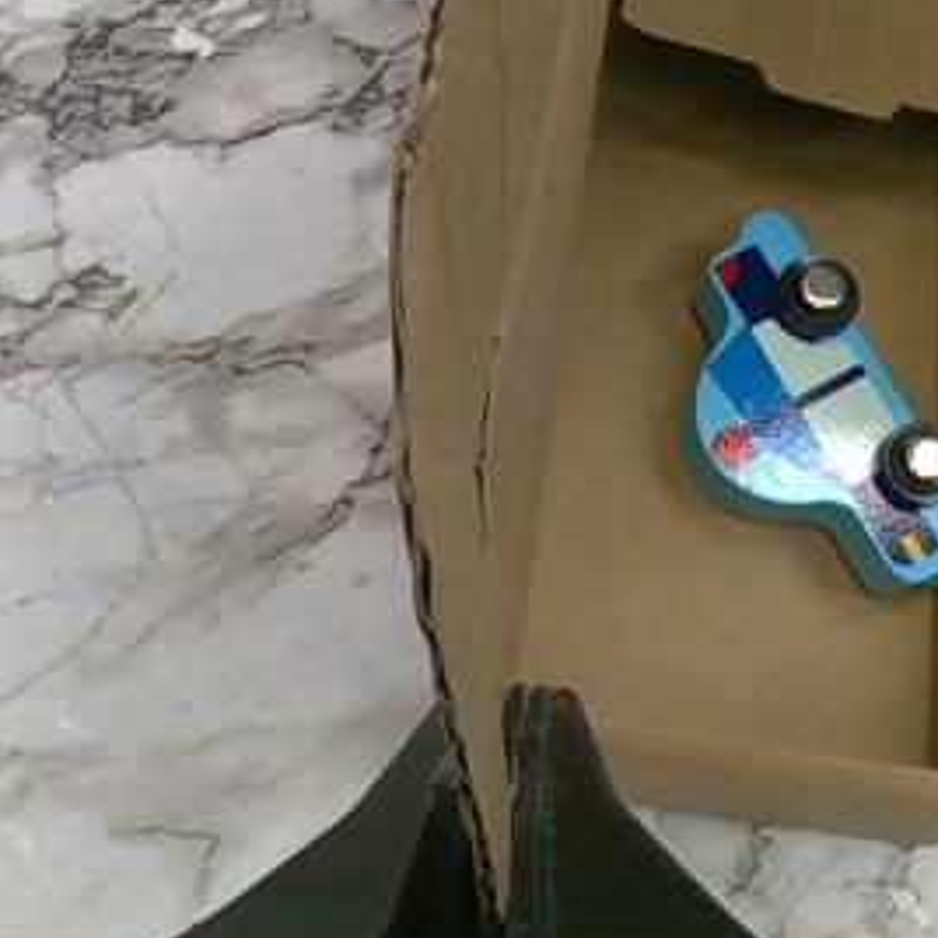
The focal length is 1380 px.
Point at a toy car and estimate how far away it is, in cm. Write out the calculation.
Position in the image: (810, 435)
Edges: (708, 268), (908, 589)
Apparent size = sqrt((908 - 708)^2 + (589 - 268)^2) = 378 px
True size: about 7.3 cm
Depth = focal length * true size / apparent size = 1380 * 7.3 / 378 = 26.7 cm
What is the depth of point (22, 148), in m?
0.262
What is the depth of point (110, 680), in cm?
24.1
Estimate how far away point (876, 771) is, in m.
0.217
